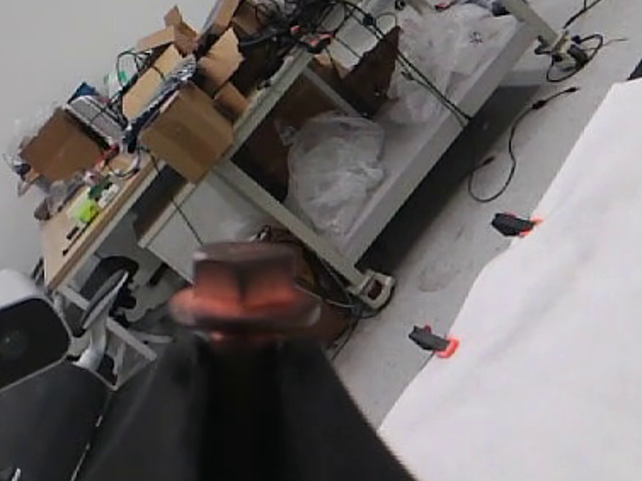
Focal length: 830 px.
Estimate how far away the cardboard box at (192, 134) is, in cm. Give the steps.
True size ≈ 21.8 cm
Edge pixels: (162, 108), (218, 158)
Apparent size = sqrt((218 - 162)^2 + (158 - 108)^2) = 75 px
Distance from the camera = focal length * true size / apparent size = 830 * 21.8 / 75 = 241.3 cm
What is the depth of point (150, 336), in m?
3.136
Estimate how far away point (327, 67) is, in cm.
321.2
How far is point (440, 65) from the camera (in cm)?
277.7
